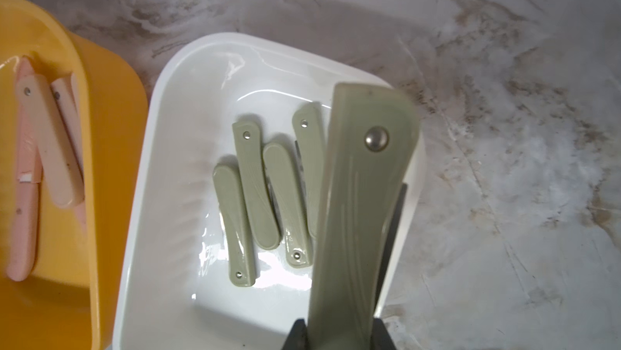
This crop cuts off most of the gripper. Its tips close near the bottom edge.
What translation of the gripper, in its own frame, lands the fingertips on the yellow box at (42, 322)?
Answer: left: 264 mm, down: 118 mm and forward: 92 mm
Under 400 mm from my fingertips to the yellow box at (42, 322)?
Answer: yes
